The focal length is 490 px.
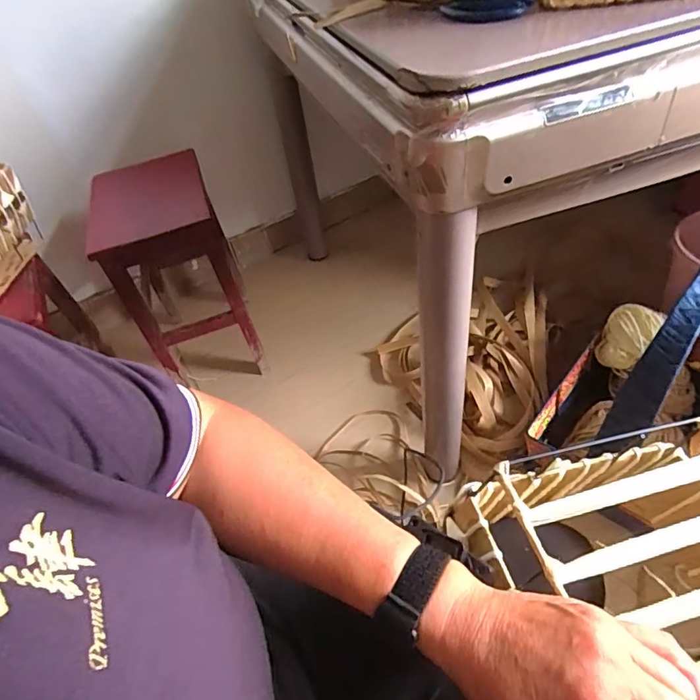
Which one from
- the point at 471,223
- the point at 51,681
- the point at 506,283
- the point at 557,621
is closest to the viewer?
the point at 51,681

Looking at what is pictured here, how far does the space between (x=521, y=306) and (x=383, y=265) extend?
1.614ft

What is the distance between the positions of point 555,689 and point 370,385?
964mm

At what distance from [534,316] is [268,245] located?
2.935ft

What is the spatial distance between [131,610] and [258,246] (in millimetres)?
1456

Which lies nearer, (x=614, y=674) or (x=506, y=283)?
(x=614, y=674)

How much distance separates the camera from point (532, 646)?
0.247 metres

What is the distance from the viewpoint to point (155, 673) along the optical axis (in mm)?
212

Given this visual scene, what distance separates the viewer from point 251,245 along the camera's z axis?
156.6 centimetres

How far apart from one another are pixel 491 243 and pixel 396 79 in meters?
0.869

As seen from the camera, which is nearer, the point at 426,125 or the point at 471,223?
the point at 426,125

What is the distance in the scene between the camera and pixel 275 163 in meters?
1.577

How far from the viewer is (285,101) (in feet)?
4.246

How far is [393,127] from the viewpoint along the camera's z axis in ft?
1.622

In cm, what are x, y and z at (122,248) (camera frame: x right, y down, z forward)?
(-42.7, -19.2, 91.3)

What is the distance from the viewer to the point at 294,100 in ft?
4.172

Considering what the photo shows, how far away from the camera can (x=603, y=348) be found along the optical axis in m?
1.025

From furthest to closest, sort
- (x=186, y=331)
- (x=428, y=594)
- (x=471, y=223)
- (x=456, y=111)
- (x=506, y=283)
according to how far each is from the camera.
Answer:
(x=506, y=283)
(x=186, y=331)
(x=471, y=223)
(x=456, y=111)
(x=428, y=594)

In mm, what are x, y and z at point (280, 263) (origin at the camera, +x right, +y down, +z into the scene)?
(-230, -285, 1608)

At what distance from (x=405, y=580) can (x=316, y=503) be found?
0.240ft

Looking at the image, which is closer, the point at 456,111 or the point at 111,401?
the point at 111,401

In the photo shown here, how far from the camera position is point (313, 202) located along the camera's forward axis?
161.9 centimetres

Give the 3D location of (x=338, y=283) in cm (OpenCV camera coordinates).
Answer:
(-3.8, -21.6, 157.9)
